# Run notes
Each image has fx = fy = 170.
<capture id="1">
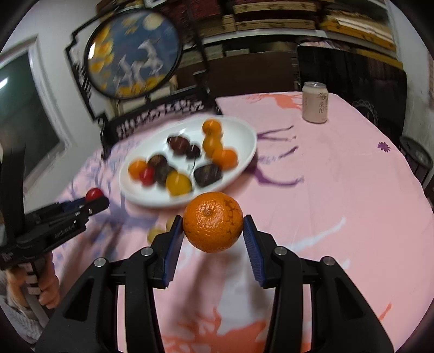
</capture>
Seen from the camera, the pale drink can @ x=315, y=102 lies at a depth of 289 mm.
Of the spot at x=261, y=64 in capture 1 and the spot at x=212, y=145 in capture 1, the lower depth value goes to the spot at x=212, y=145 in capture 1.
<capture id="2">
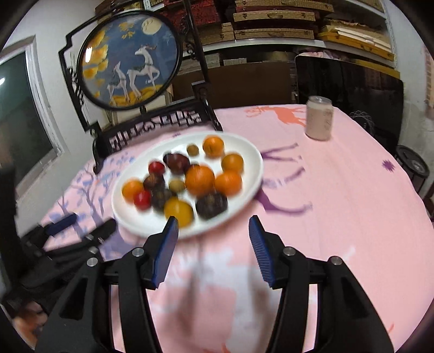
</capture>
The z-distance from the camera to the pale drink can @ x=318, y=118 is 285 mm.
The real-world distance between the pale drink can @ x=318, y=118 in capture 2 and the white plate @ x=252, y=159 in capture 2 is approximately 187 mm.
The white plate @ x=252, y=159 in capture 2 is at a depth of 263 mm.
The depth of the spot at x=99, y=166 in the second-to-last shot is 419 mm.
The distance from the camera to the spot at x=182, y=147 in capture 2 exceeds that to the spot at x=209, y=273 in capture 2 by 196 mm.
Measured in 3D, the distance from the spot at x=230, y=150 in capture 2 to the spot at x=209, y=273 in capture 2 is 221 mm.
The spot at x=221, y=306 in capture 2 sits 129 mm from the camera.
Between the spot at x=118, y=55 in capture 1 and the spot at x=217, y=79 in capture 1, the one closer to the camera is the spot at x=118, y=55 in capture 1.
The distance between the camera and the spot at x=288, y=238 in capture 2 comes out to 172 mm.
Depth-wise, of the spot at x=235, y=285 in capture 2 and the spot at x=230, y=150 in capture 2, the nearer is the spot at x=235, y=285 in capture 2.
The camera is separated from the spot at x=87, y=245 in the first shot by 205 mm.
